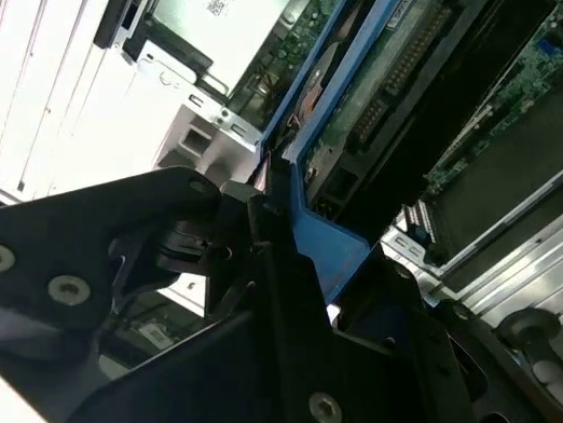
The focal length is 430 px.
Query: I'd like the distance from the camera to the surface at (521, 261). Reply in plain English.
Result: Roughly 55.7 cm.
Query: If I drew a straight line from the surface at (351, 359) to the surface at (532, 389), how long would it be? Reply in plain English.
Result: Straight line: 5.1 cm.
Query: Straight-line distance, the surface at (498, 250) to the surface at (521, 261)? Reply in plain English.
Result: I'd say 25.0 cm.
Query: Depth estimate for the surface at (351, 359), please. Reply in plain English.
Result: It's about 8.5 cm away.
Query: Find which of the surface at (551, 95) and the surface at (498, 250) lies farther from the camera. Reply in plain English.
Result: The surface at (551, 95) is farther.
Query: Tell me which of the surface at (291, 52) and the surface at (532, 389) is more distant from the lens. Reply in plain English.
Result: I'd go with the surface at (291, 52).
